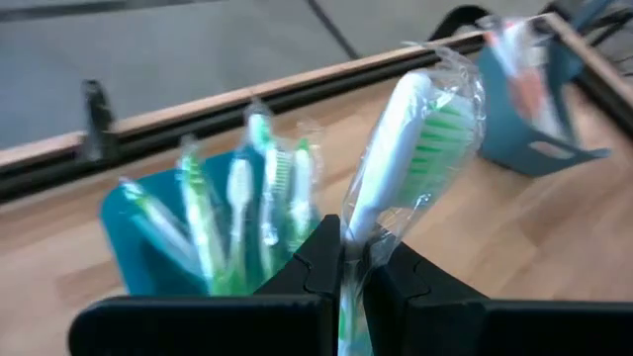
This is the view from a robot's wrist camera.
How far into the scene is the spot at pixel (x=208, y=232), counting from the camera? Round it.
0.20 m
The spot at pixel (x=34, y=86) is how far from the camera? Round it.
1.19 m
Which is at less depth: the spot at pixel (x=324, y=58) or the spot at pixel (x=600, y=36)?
The spot at pixel (x=324, y=58)
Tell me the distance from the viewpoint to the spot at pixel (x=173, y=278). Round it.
0.24 m
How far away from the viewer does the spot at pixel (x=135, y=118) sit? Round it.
0.29 m
